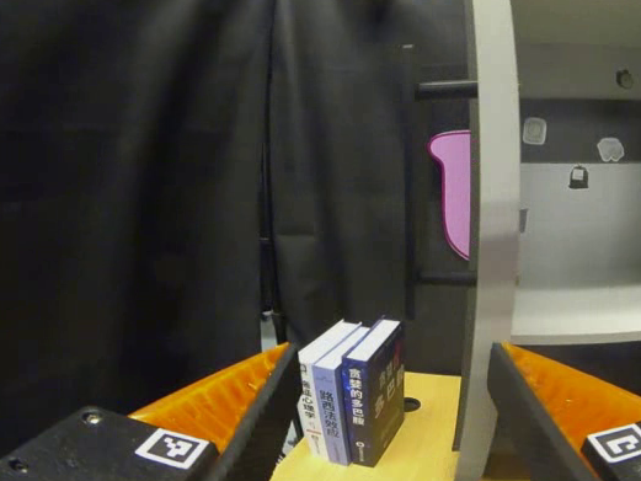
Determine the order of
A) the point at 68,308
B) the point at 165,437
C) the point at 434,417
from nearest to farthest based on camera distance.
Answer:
the point at 165,437, the point at 68,308, the point at 434,417

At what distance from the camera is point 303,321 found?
0.787m

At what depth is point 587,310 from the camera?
0.401m

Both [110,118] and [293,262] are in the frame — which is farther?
[293,262]

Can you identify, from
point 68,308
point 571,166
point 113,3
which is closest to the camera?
point 113,3

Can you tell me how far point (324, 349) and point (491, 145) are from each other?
454 millimetres

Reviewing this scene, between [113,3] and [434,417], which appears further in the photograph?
[434,417]

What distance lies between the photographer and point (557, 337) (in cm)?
35.3

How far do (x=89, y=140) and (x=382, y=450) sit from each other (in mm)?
672

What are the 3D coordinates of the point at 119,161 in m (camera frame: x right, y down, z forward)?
(-0.283, -0.109, 0.488)

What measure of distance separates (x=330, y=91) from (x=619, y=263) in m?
0.635

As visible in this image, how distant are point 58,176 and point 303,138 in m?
0.435

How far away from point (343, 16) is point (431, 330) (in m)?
0.728

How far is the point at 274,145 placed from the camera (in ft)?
2.317

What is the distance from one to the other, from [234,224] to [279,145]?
18.3 centimetres

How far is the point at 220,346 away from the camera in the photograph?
718 millimetres

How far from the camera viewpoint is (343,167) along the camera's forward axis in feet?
2.357

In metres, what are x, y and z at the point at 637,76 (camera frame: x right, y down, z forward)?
(0.520, -0.290, 0.437)

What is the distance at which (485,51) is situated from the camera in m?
0.110

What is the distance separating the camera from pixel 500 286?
5.15 inches

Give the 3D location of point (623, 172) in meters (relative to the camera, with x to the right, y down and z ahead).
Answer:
(0.487, -0.107, 0.491)

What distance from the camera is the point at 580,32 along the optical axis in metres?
0.409
